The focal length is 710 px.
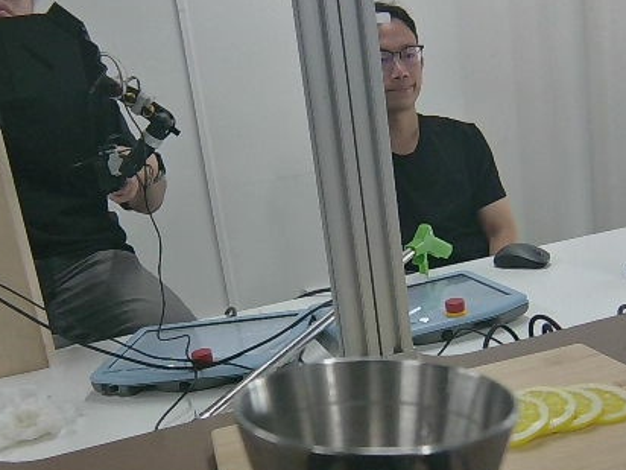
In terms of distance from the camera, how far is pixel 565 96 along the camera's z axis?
103.17 inches

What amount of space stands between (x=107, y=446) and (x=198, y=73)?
2007 mm

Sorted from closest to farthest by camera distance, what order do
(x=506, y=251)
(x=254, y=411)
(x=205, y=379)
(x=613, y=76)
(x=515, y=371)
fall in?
(x=254, y=411) → (x=515, y=371) → (x=205, y=379) → (x=506, y=251) → (x=613, y=76)

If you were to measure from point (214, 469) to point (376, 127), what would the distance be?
0.301m

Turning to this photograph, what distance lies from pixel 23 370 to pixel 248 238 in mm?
1466

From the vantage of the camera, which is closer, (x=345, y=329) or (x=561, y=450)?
(x=561, y=450)

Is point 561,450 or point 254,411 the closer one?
point 254,411

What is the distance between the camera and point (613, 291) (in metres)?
1.123

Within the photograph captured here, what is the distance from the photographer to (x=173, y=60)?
95.16 inches

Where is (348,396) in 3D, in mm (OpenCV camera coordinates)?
(8, 35, 151)

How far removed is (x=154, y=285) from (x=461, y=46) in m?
1.761

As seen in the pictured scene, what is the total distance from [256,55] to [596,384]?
214.6 centimetres

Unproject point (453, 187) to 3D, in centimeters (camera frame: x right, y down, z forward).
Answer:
(35.0, -11.6, 176.7)

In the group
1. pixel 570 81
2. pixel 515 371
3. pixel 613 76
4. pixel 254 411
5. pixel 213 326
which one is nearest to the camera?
pixel 254 411

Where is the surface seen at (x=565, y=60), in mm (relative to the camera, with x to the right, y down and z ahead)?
(913, -629, 2586)

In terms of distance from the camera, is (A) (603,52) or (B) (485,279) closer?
(B) (485,279)

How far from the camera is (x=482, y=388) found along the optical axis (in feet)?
0.453

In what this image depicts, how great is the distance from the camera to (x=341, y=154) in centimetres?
58.4

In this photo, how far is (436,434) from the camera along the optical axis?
14.5 centimetres

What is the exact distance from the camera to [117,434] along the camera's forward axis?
2.816ft

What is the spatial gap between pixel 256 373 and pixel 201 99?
67.42 inches

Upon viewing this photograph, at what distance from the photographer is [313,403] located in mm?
149

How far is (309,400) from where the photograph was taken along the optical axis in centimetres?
14.9
